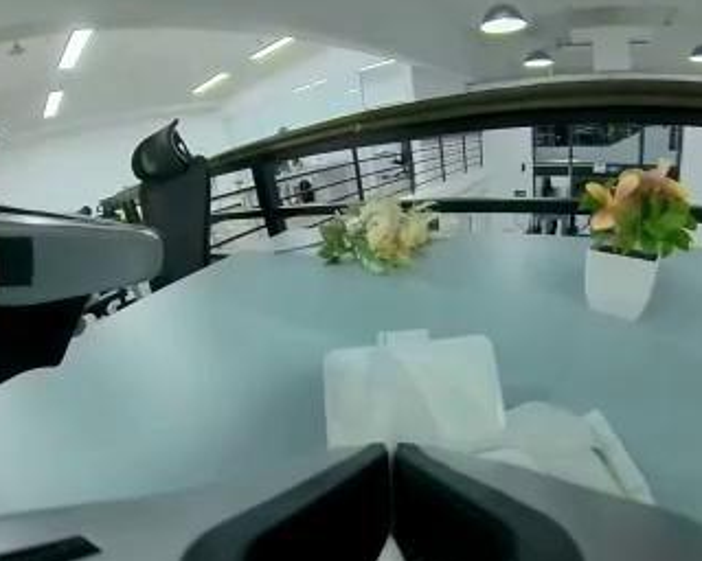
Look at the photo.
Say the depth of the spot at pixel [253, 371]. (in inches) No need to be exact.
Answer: Around 12 in.
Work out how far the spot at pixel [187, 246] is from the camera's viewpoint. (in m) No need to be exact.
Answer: 1.05 m.
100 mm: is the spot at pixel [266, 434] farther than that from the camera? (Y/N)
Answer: Y
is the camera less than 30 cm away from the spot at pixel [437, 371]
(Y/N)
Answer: Y
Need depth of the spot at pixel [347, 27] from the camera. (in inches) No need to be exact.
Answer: Roughly 119 in.
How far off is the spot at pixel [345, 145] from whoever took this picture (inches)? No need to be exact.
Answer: The depth is 32 in.
